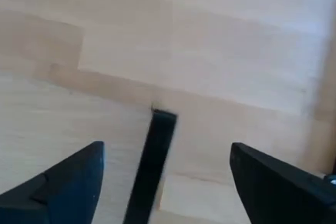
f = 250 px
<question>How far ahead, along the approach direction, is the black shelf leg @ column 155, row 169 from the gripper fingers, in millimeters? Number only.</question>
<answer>152</answer>
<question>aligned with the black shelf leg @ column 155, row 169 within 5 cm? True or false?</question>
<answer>False.</answer>
